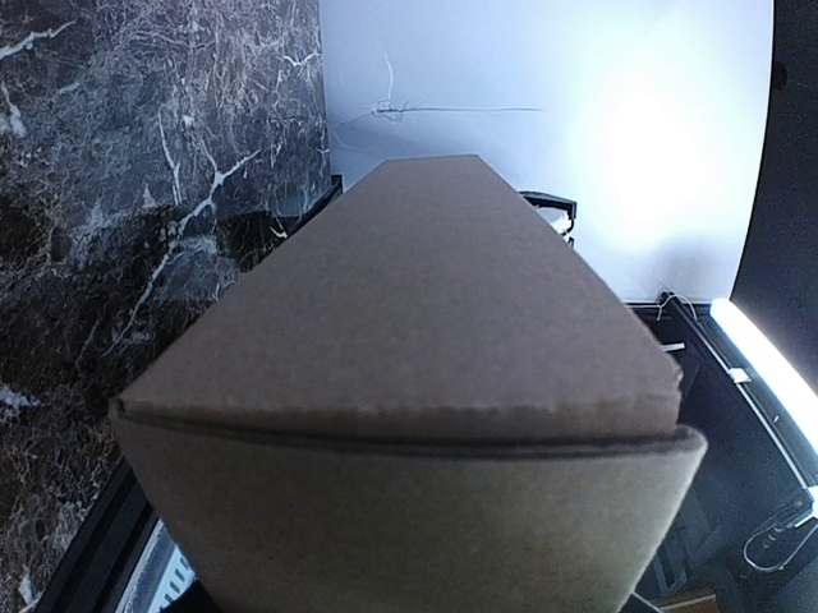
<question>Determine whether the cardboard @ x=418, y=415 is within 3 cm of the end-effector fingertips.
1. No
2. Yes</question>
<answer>1. No</answer>
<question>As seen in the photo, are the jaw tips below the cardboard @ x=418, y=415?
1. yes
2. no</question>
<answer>1. yes</answer>
